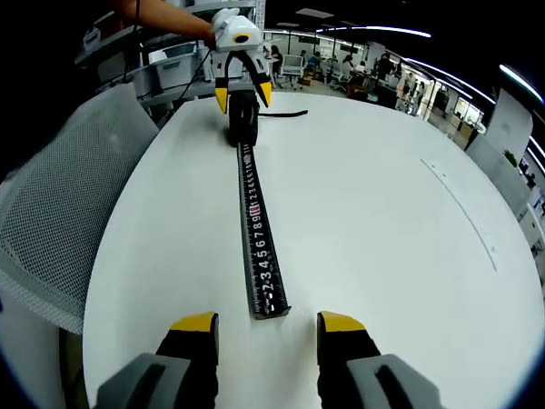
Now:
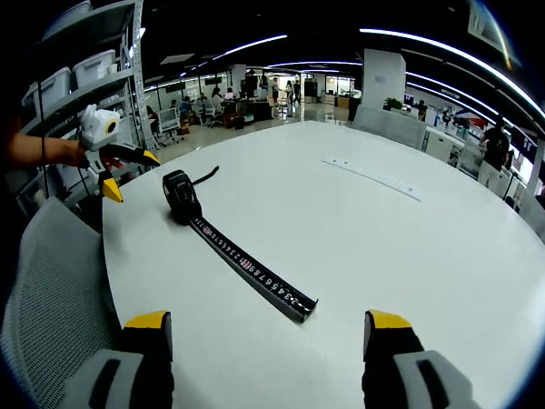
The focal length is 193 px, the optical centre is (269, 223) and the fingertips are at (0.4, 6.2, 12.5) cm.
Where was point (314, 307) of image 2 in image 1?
[281, 313]
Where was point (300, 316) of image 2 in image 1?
[257, 315]
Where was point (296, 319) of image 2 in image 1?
[253, 313]
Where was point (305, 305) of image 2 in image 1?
[274, 306]
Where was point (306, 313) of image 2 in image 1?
[265, 316]
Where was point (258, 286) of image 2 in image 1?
[246, 245]
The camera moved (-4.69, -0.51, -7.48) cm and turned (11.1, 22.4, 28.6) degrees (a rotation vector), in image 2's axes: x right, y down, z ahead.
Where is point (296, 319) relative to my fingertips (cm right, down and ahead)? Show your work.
In image 1: (253, 313)
Lens distortion: too large to triangulate
Depth ≈ 18.8 cm
Right of the camera ≈ 2.9 cm
Down from the camera ≈ 10.3 cm
From the fingertips = (right, down, depth) − fingertips = (2.9, 10.3, 18.8) − (0.4, 6.2, 12.5) = (2.5, 4.1, 6.3) cm
Would the fingertips close on that exact spot? no
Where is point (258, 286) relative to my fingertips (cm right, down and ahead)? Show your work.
In image 1: (246, 245)
Lens distortion: small
With the camera's turn undone = (246, 245) rotated by (-11.1, -22.4, -28.6) degrees = (188, 319)
Disparity in x = 188 − 258 = -70 px
Pixels from centre = 188 − 269 = -81 px
Depth = (focal length × move right − pixels from centre × move ahead) / disparity = (193 × (-4.69) − (-81) × (-7.48)) / (-70) = (-905.17 − 605.88) / (-70) = -1511.05 / (-70) = 21.6 cm
Right of the camera ≈ -1.3 cm
Down from the camera ≈ 7.3 cm
From the fingertips = (right, down, depth) − fingertips = (-1.3, 7.3, 21.6) − (0.4, 6.2, 12.5) = (-1.7, 1.1, 9.1) cm
Would the fingertips close on that exact spot? no
